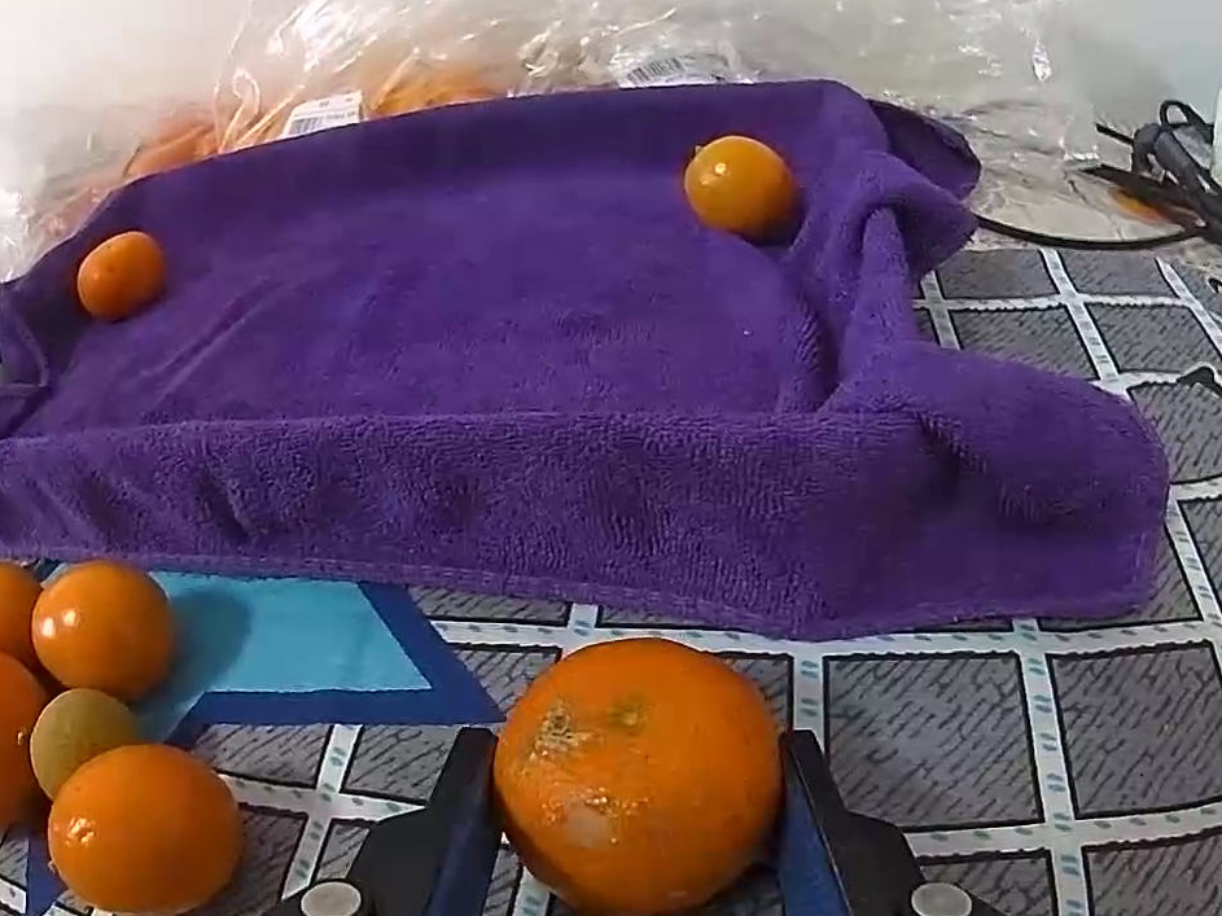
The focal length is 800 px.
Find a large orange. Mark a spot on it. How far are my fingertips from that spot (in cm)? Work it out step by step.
Where the fingertips would meet: pixel (642, 768), depth ≈ 12.9 cm
Large orange: pixel (636, 757), depth ≈ 9.9 cm
Ahead = object depth − fingertip depth = 9.9 − 12.9 = -3.0 cm
Right of the fingertips ≈ -0.1 cm
Down from the fingertips ≈ -1.0 cm
Straight-line distance = √(ahead² + right² + down²) = √((-3.0)² + (-0.1)² + (-1.0)²) = 3.2 cm
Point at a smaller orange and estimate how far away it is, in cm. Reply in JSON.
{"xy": [148, 833], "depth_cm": 10.6}
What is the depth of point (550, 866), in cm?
9.9
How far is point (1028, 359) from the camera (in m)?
0.192
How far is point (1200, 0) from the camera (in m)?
0.293
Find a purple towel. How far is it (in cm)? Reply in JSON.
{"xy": [464, 347], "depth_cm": 21.4}
